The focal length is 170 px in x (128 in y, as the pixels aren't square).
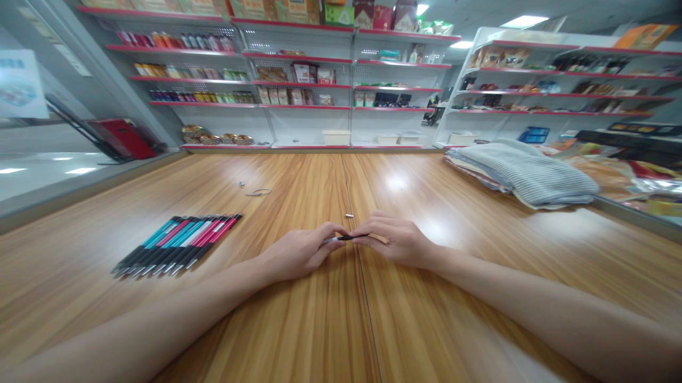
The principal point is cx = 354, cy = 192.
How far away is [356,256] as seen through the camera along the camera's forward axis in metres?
0.26

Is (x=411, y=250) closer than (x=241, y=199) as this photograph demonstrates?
Yes

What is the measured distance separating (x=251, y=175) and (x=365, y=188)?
1.161 ft

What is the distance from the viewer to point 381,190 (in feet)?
1.48

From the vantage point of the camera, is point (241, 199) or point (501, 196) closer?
point (241, 199)

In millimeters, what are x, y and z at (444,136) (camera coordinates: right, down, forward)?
(1646, -1362, 3021)

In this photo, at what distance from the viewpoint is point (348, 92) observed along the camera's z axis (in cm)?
214.7

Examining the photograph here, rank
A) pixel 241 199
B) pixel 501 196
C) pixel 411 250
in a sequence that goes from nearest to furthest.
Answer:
1. pixel 411 250
2. pixel 241 199
3. pixel 501 196

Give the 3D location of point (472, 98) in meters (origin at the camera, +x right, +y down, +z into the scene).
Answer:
(1.761, -1.858, 2.460)

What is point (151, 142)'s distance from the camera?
97.07 inches

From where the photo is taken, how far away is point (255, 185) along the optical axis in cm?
45.2

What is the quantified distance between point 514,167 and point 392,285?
0.49 m

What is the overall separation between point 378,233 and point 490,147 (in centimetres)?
59.7

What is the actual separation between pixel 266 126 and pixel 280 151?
2.34m

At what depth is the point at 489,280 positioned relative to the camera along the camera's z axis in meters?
0.19

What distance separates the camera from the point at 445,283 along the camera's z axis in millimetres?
229

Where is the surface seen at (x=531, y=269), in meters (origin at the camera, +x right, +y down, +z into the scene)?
(0.275, 0.158, 0.255)

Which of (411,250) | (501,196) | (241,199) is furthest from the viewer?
(501,196)

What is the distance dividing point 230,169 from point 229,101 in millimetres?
2385

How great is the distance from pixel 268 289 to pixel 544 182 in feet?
2.07

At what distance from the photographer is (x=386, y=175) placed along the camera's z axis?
54.0 centimetres

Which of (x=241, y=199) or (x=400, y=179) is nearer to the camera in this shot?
(x=241, y=199)

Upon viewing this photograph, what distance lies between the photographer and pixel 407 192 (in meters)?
0.44
